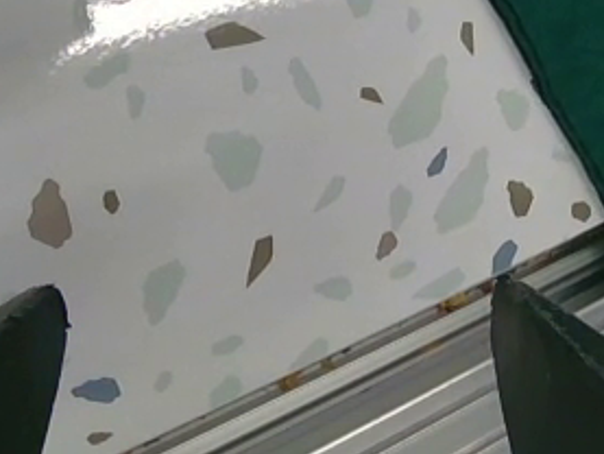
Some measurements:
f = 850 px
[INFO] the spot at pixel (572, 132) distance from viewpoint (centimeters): 33
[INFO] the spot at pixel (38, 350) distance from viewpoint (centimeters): 13
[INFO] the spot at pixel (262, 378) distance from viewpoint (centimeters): 31
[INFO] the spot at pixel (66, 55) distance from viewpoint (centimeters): 23
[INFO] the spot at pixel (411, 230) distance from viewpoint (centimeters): 31
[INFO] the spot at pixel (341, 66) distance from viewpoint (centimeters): 27
